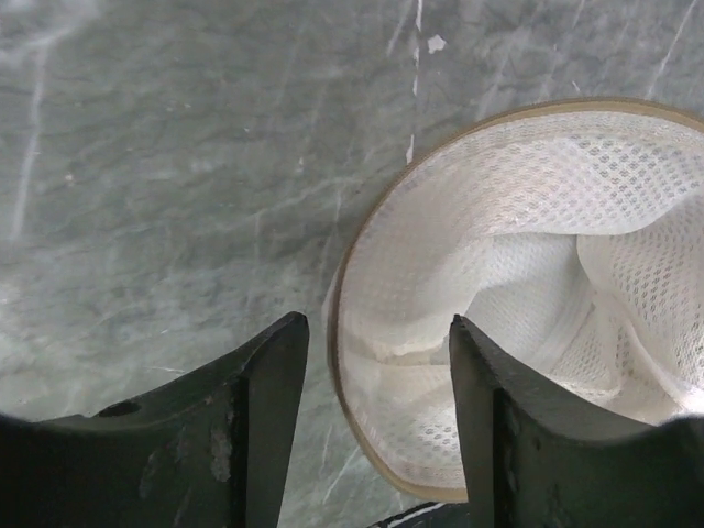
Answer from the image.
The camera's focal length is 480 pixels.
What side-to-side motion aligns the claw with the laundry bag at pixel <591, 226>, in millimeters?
75 mm to the right
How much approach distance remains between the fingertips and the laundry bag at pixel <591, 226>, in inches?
1.5 in
